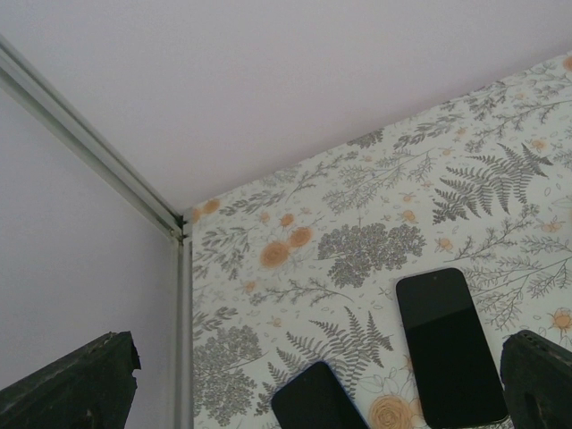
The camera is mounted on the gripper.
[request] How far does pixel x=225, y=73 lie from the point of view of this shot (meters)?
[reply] 0.485 metres.
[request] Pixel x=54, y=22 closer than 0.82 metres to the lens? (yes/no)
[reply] Yes.
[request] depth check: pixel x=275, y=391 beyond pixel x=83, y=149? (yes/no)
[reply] No.
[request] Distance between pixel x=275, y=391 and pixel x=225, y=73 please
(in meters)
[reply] 0.374 metres.
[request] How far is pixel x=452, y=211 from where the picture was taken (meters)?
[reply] 0.446 metres.
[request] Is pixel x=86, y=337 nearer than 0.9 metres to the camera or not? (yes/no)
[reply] Yes.
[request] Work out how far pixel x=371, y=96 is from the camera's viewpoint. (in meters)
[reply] 0.545 metres.
